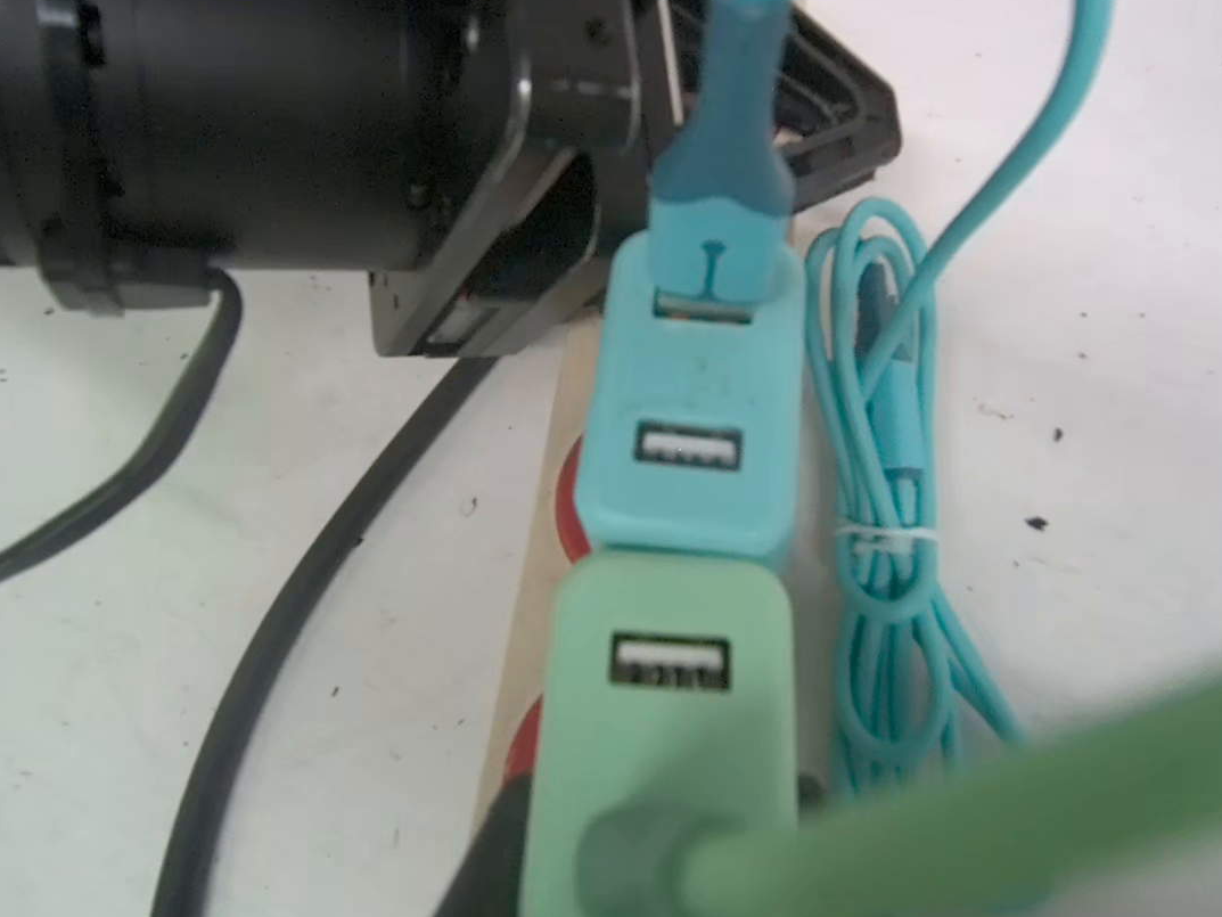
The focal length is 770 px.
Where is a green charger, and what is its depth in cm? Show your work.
Position in the image: (670, 671)
Edge pixels: (534, 789), (795, 797)
Size in pixels = sqrt((795 - 534)^2 + (797 - 789)^2) = 261 px
True size ≈ 2.5 cm
Distance = focal length * true size / size in pixels = 770 * 2.5 / 261 = 7.4 cm
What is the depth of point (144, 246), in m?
0.101
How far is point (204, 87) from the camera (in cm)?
9.1
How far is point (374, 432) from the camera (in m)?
0.186
